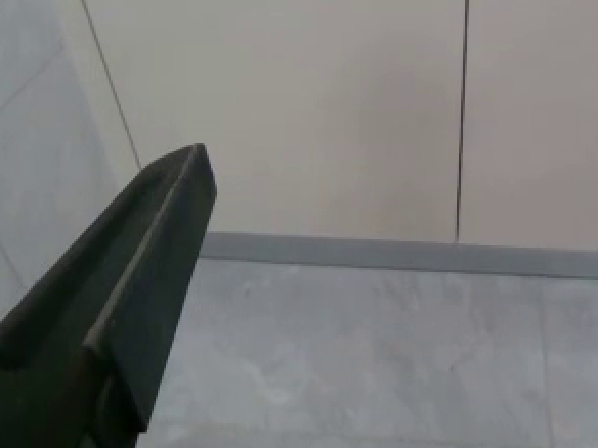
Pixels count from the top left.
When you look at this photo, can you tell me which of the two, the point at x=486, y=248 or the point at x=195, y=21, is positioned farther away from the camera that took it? The point at x=486, y=248.
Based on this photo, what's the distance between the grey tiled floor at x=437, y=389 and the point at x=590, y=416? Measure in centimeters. About 19.6 cm.
